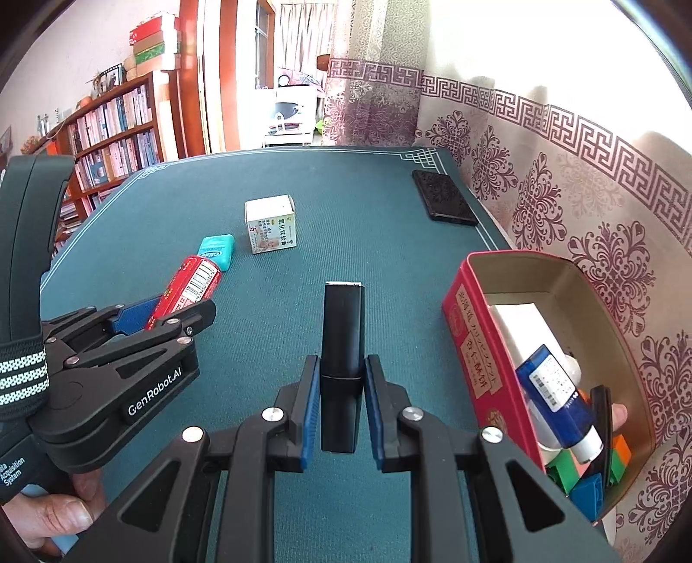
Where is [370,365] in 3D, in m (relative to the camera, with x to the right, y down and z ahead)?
(0.013, 0.030, 0.113)

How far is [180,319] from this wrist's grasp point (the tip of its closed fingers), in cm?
9.7

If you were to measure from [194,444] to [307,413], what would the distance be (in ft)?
0.127

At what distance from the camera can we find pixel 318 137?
3.423 meters

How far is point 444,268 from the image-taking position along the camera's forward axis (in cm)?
28.2

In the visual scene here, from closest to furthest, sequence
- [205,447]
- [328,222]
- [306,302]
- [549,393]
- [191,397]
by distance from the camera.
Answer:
[205,447] < [549,393] < [191,397] < [306,302] < [328,222]

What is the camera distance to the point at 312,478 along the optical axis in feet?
0.466

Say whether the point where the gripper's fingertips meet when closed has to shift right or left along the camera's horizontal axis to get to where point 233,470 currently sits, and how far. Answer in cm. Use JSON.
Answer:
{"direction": "left", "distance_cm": 2.9}

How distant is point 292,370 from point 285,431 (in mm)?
122

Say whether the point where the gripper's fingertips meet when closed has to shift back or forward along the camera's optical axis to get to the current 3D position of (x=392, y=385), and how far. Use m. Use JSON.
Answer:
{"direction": "back", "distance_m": 0.027}

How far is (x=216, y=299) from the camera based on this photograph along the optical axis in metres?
0.237

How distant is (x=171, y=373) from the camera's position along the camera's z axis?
0.088 metres

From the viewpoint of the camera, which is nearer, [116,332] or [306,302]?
[116,332]

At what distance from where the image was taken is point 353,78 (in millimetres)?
410

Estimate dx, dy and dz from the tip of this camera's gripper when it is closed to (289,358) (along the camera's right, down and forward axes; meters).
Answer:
(-0.041, 0.012, 0.073)

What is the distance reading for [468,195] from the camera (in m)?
0.412

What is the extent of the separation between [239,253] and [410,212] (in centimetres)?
23.4

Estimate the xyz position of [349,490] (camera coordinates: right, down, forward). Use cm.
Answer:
(0.5, 12.4, 13.7)

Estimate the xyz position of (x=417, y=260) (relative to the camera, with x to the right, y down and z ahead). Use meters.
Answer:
(0.085, -0.041, 0.288)

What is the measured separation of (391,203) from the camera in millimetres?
369

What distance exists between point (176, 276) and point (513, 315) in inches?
10.11

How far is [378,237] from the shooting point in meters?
0.312

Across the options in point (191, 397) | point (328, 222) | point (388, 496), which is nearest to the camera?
point (388, 496)

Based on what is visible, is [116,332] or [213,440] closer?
[213,440]

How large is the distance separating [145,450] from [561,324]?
420mm

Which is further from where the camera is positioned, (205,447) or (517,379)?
(517,379)

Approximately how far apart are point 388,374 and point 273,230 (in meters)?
0.182
